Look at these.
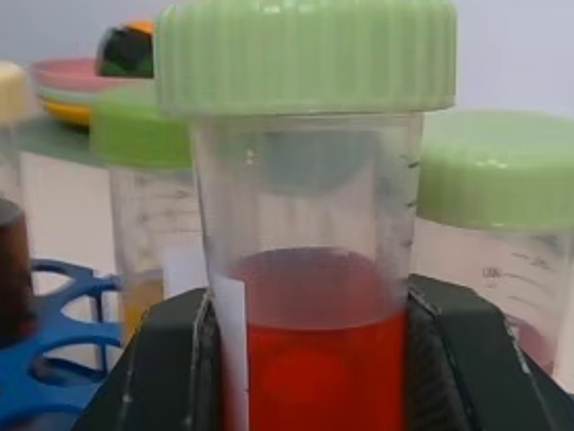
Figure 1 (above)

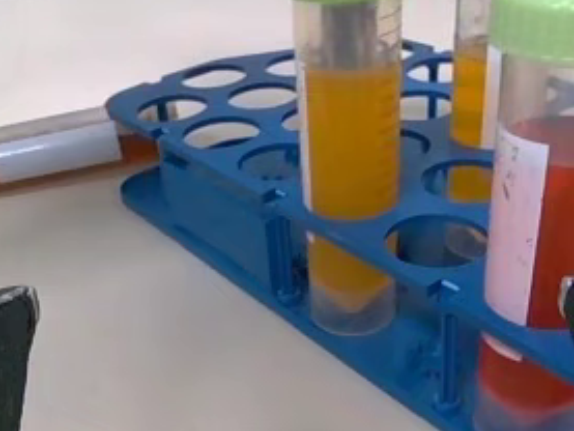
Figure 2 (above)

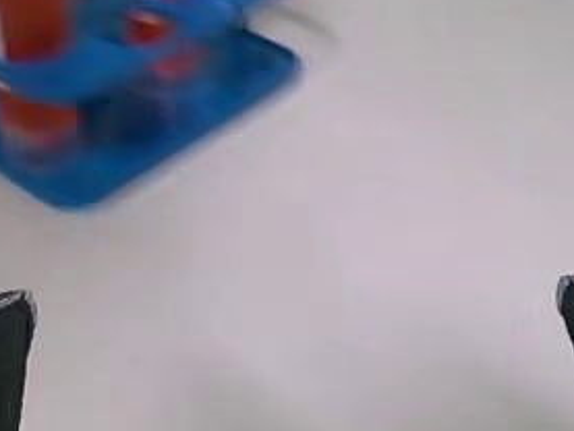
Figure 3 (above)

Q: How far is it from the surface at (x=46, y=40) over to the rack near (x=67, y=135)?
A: 3.2 cm
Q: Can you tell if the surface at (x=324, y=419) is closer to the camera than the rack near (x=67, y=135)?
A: yes
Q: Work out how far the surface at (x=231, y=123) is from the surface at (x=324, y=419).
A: 13.5 cm
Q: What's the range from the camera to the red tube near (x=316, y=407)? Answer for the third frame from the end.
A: 9.0 cm
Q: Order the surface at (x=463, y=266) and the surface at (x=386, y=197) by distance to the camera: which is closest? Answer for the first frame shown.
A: the surface at (x=386, y=197)
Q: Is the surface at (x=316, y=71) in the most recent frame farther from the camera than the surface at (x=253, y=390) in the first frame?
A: yes
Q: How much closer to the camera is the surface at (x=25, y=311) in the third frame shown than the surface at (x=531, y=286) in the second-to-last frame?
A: 8.8 cm
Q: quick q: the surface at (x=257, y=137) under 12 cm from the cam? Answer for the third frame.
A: no
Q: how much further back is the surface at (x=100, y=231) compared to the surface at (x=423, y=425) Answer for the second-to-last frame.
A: 10.7 cm
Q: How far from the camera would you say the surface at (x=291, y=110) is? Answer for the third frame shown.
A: 31.4 cm
